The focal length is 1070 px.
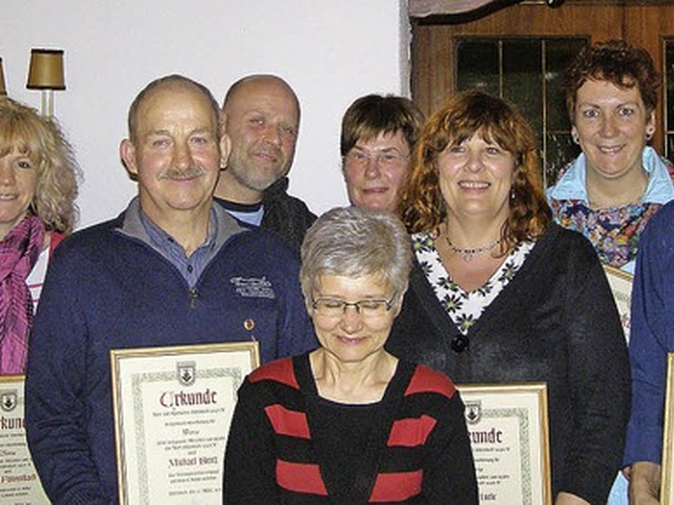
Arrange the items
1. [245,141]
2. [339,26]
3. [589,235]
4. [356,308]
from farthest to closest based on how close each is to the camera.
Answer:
1. [339,26]
2. [245,141]
3. [589,235]
4. [356,308]

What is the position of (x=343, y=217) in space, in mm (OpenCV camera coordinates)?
(15, -89, 2744)

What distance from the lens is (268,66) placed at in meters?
6.08

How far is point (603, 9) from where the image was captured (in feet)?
21.2

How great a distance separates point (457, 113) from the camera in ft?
10.4

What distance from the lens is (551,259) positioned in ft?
10.2

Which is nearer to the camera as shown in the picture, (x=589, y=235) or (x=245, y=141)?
(x=589, y=235)

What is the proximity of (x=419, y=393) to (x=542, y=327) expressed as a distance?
531 mm

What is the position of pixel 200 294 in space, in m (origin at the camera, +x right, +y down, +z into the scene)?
(-0.38, 0.12, 2.96)

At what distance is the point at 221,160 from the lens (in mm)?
3109

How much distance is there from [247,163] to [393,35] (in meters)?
1.90

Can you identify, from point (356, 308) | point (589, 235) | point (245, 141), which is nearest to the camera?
point (356, 308)

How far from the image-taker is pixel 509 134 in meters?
3.15

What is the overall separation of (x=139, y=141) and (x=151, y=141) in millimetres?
49

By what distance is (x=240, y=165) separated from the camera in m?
4.48

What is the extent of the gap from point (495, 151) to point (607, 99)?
0.87 m

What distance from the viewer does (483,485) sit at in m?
2.96

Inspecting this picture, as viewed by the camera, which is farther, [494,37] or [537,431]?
[494,37]

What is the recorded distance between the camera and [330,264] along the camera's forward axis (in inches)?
105

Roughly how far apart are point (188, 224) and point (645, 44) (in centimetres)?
431

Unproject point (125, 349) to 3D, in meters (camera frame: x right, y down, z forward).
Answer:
(-0.57, 0.26, 2.87)

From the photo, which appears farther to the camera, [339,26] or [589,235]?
[339,26]

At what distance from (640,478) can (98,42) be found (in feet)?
13.5
